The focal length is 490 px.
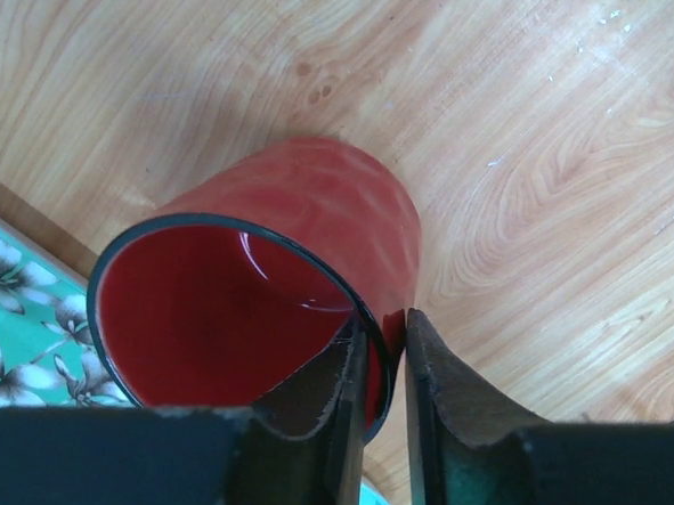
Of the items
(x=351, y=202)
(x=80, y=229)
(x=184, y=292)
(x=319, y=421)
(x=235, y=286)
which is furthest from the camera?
(x=80, y=229)

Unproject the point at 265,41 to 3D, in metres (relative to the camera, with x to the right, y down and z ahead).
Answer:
(-0.026, -0.077, 0.184)

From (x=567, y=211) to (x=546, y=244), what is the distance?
18 millimetres

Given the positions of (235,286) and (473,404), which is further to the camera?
(235,286)

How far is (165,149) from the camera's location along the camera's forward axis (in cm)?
20.6

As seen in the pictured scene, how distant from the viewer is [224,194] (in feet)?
0.42

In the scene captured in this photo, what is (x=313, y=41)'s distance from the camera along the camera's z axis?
7.22 inches

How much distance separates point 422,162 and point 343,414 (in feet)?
0.47

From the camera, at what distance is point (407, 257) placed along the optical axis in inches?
6.39

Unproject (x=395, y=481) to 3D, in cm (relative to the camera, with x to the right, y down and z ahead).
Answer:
(3.6, 14.0, 29.5)

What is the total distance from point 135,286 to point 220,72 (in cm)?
8.9

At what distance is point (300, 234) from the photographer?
0.382 feet

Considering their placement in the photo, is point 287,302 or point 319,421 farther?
point 287,302

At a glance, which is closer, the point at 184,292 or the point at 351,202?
the point at 351,202

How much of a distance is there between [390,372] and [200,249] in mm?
86

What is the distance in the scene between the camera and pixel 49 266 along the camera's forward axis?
22.5 centimetres

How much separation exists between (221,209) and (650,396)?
10.31 inches

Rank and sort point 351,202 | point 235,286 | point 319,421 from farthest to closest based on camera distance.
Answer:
point 235,286, point 351,202, point 319,421

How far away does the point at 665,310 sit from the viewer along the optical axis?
0.23 metres

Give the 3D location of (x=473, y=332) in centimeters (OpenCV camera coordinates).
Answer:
(6.9, 4.0, 24.1)

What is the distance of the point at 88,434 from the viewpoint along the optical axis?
0.04 metres

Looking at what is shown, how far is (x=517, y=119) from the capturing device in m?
0.19

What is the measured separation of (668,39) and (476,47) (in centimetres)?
7.4
